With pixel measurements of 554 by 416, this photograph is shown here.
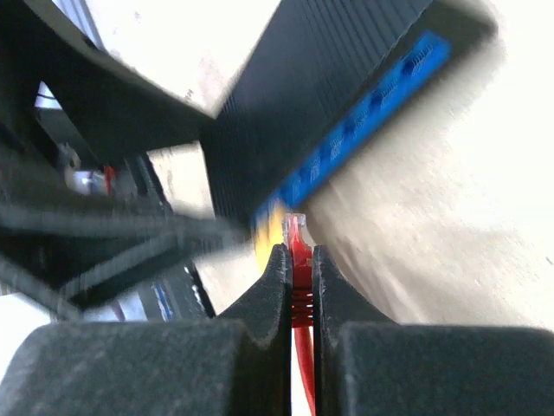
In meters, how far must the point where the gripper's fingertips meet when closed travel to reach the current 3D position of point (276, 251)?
0.02

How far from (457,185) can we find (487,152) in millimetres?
15

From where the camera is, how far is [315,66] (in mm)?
137

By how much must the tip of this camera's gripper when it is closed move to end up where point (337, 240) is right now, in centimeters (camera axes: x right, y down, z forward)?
(1.8, -1.3, 3.0)

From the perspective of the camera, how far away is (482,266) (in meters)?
0.12

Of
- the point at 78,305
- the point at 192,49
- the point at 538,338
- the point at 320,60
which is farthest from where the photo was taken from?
the point at 192,49

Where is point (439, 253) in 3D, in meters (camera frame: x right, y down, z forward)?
(0.061, 0.017, 0.137)

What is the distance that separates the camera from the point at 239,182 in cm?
17.7

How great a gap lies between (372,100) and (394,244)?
0.196 feet

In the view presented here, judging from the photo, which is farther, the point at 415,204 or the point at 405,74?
the point at 415,204

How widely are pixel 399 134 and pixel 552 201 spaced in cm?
5.9

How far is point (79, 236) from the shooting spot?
0.15m

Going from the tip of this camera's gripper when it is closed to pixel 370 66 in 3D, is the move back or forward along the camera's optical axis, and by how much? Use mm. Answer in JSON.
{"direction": "back", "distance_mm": 29}

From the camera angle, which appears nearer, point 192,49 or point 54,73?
point 54,73

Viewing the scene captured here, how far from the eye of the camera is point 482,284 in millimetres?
125

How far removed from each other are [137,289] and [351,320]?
0.13 meters

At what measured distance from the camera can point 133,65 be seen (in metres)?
0.36

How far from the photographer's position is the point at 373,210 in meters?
0.16

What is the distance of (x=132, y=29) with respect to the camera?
35.5cm

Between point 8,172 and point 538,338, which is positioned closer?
point 538,338

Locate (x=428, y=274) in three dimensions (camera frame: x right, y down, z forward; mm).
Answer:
(59, 26, 141)

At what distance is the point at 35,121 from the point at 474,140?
180mm

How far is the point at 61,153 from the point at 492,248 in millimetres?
194

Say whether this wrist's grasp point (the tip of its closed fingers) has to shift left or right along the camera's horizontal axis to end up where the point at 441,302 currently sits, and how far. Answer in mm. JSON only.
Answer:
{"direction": "right", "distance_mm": 52}

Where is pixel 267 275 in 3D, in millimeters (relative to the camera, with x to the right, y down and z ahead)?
(-2, 19, 107)

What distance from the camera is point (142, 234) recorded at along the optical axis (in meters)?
0.16

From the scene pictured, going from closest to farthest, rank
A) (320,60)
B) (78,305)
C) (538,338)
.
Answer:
(538,338), (320,60), (78,305)
